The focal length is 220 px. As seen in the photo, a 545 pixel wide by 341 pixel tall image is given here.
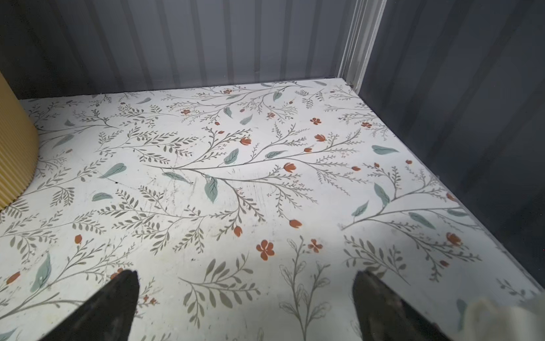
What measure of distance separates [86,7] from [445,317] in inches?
22.68

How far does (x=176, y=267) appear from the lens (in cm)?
19.0

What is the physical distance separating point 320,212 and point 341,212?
0.073ft

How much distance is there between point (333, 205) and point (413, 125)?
0.224 meters

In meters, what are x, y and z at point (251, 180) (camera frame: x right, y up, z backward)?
(-0.027, -0.010, -0.263)

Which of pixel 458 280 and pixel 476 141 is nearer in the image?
pixel 458 280

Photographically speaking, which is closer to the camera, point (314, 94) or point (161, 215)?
point (161, 215)

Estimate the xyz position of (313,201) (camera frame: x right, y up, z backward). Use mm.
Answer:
(43, -30, -249)

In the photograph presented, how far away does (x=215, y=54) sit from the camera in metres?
0.418

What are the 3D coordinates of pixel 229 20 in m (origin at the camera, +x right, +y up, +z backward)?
(-0.081, 0.257, -0.384)

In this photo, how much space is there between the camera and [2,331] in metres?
0.148

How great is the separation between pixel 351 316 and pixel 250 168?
16.5 cm

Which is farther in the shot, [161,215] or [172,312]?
[161,215]

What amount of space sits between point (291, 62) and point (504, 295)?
0.426 metres

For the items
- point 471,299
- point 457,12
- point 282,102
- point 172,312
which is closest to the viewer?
point 172,312

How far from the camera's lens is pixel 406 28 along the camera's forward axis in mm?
358

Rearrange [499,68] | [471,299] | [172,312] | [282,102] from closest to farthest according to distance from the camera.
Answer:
[172,312] → [471,299] → [499,68] → [282,102]

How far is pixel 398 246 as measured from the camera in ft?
0.729

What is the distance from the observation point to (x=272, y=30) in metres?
0.413

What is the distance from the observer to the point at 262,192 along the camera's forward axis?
252 mm

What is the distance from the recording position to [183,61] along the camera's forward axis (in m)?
0.413

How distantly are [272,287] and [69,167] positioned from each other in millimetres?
284

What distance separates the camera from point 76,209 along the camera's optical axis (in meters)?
0.218
